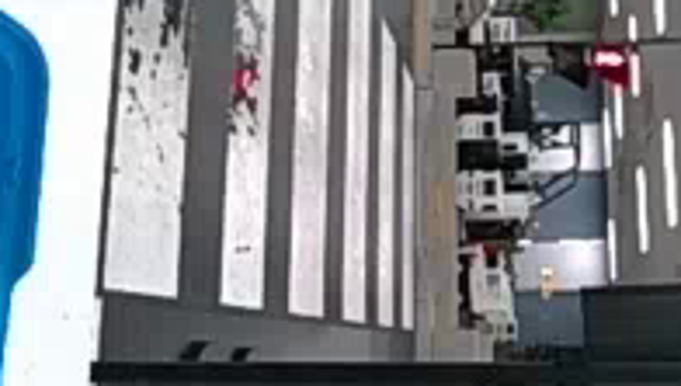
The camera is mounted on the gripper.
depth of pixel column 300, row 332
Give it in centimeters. 347.9
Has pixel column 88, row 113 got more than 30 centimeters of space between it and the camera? Yes.
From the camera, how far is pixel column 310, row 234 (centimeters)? 369.2
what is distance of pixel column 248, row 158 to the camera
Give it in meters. 2.918
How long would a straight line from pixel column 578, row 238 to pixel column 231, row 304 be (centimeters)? 535.9
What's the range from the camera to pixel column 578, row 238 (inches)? 288.3
